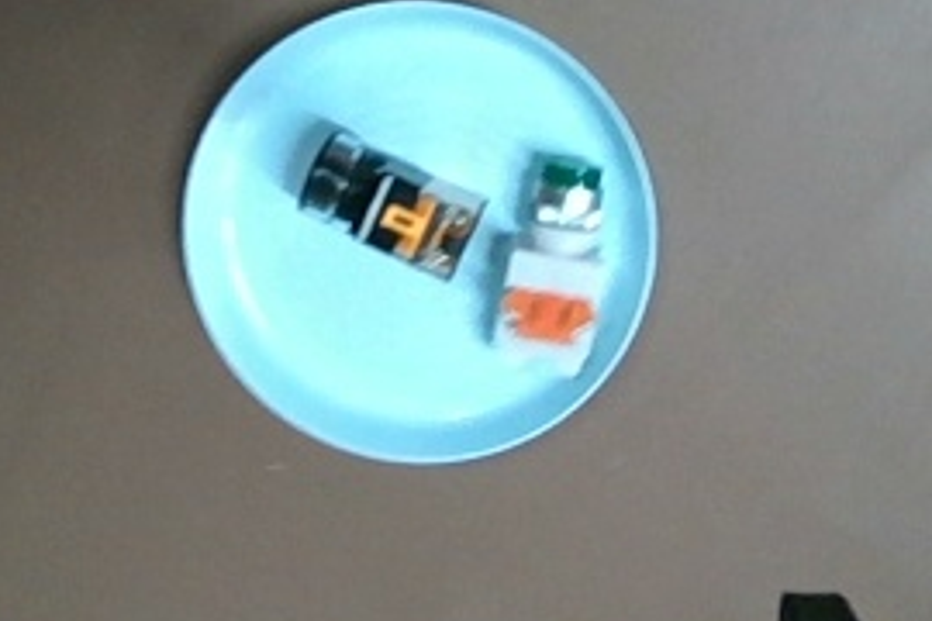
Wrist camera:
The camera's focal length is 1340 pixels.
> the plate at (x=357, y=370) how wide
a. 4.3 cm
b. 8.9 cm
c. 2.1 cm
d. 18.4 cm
d
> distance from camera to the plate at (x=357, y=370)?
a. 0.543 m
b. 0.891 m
a
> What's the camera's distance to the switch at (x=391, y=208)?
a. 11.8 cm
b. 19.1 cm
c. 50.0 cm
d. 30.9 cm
c
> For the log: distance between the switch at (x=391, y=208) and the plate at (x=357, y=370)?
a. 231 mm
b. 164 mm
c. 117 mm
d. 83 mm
d
